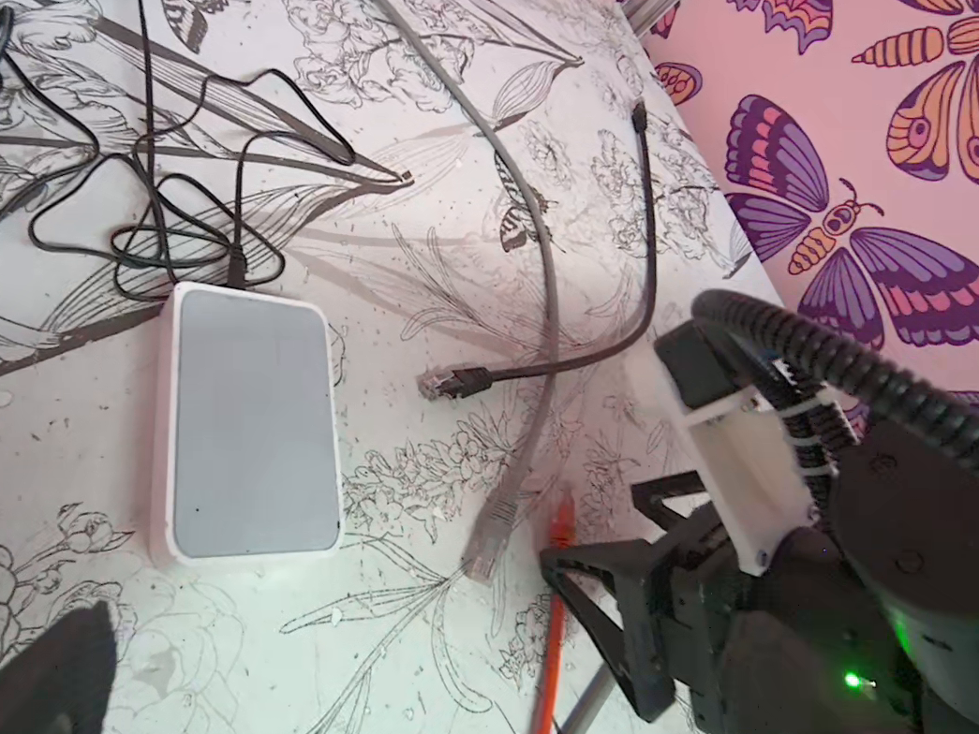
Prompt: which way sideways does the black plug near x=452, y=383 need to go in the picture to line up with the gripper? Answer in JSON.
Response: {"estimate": "left"}

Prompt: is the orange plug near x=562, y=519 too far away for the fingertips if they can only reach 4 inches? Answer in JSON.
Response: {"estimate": true}

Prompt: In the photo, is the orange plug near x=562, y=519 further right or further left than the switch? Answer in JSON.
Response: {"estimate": "right"}

